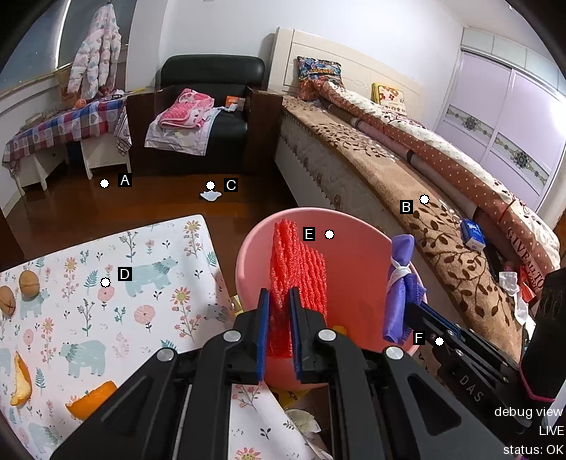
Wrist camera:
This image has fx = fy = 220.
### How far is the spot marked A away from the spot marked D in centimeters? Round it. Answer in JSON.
{"estimate_cm": 137}

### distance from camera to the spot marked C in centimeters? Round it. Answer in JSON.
{"estimate_cm": 120}

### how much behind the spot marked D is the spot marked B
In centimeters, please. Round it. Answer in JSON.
{"estimate_cm": 29}

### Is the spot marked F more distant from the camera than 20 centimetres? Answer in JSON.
{"estimate": false}

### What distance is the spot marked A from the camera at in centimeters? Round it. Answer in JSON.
{"estimate_cm": 105}

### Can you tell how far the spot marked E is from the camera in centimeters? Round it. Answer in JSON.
{"estimate_cm": 31}

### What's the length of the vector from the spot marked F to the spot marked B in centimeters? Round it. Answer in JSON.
{"estimate_cm": 48}

